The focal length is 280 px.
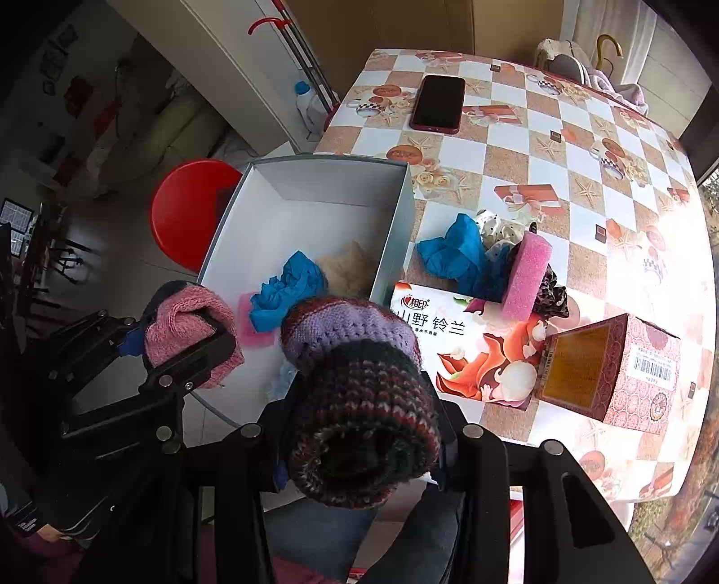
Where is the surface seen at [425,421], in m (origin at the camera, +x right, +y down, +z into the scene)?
(0.016, 0.030, 0.066)

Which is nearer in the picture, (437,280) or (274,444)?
(274,444)

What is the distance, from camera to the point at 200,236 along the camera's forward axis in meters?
0.682

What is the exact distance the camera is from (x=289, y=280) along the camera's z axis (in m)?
0.297

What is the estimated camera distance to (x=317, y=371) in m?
0.086

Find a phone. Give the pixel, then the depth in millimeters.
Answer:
(438, 103), 350 millimeters

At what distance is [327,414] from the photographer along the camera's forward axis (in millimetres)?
66

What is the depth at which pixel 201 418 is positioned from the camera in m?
1.025

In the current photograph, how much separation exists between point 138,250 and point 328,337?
1.982 m

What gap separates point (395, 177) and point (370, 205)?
7.9 centimetres

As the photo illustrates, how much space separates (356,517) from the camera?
0.318 meters

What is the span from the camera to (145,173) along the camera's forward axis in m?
0.932

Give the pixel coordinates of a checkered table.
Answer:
(584, 148)

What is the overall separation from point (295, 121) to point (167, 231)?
781 millimetres

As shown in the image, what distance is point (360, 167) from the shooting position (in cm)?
27.3

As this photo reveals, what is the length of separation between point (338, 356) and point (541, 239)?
196mm

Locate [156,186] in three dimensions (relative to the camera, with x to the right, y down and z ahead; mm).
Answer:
(-1078, -632, 1048)

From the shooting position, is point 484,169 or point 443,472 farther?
point 484,169

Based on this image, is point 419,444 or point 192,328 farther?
point 192,328
